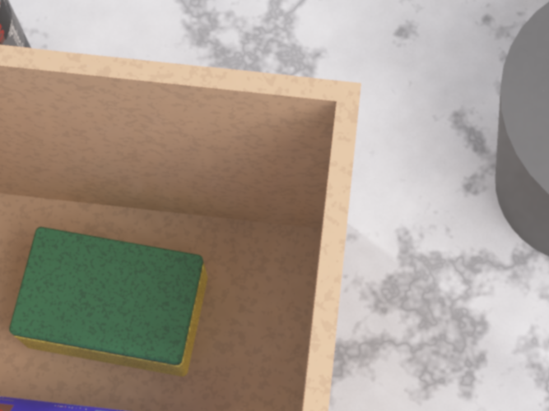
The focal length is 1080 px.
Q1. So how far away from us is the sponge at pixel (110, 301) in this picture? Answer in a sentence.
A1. That's 52.7 cm.

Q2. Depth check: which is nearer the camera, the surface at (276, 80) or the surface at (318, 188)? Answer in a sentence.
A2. The surface at (276, 80) is in front.

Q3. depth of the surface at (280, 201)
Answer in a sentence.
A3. The depth is 54.4 cm.

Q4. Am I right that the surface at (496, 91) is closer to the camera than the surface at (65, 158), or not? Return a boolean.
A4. False

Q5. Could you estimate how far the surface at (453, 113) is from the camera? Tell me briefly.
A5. Depth: 60.3 cm.

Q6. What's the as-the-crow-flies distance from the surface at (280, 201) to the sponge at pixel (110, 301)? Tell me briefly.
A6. Just about 9.8 cm.

